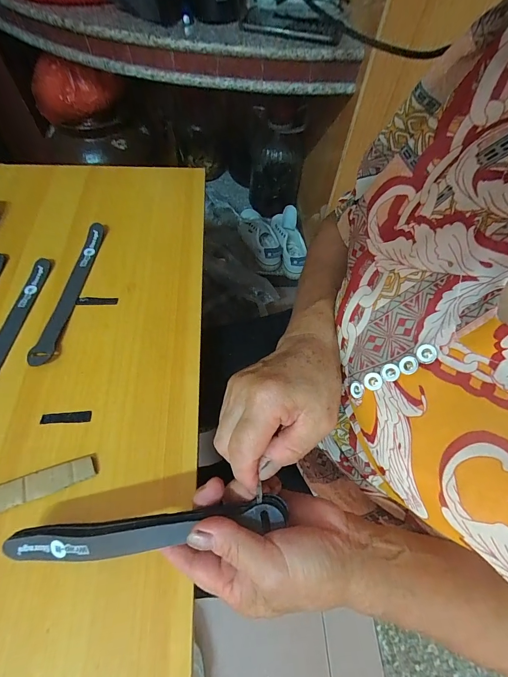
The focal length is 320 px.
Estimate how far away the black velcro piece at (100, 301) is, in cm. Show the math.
Edges: (76, 301), (118, 301)
Physical size ≈ 4.7 cm
Size in the image = 118 - 76 = 42 px
Distance = focal length · physical size / size in the image = 320 · 4.7 / 42 = 35.8 cm
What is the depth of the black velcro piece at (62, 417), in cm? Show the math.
Edges: (40, 420), (91, 416)
Physical size ≈ 4.8 cm
Size in the image = √((91 - 40)² + (420 - 416)²) = 51 px
Distance = focal length · physical size / size in the image = 320 · 4.8 / 51 = 30.1 cm
